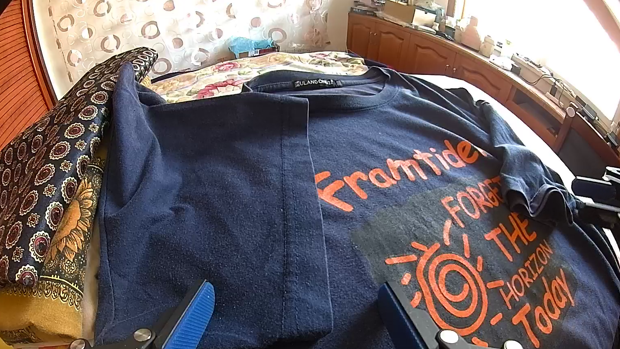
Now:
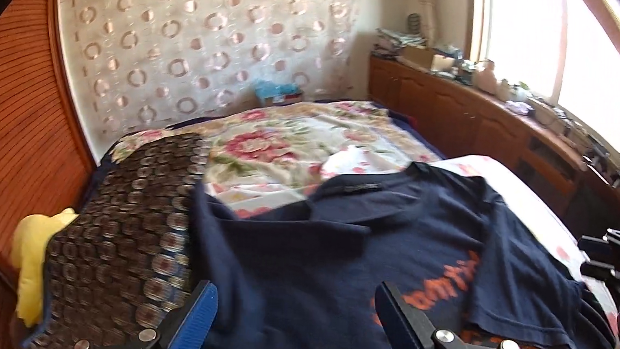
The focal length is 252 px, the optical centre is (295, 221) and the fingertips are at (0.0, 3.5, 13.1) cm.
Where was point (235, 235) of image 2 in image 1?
[162, 119]
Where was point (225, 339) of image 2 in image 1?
[124, 211]
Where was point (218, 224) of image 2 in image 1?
[144, 108]
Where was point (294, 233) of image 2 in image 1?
[224, 109]
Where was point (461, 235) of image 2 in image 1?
[433, 127]
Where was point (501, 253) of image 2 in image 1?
[484, 147]
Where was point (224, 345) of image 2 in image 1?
[120, 218]
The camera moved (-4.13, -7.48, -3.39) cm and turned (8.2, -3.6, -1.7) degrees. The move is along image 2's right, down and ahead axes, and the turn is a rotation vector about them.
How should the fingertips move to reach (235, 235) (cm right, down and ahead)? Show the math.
In image 1: (162, 119)
Lens distortion: too large to triangulate
Depth by eye ~ 22.5 cm
Right of the camera ~ -5.5 cm
Down from the camera ~ 1.2 cm
From the fingertips = (right, down, depth) - fingertips = (-5.5, 1.2, 22.5) - (0.0, 3.5, 13.1) = (-5.5, -2.3, 9.4) cm
Between the fingers? no
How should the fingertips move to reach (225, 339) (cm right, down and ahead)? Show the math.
In image 1: (124, 211)
Lens distortion: too large to triangulate
Depth by eye ~ 16.2 cm
Right of the camera ~ -5.0 cm
Down from the camera ~ 8.4 cm
From the fingertips = (right, down, depth) - fingertips = (-5.0, 8.4, 16.2) - (0.0, 3.5, 13.1) = (-5.0, 4.9, 3.1) cm
Between the fingers? no
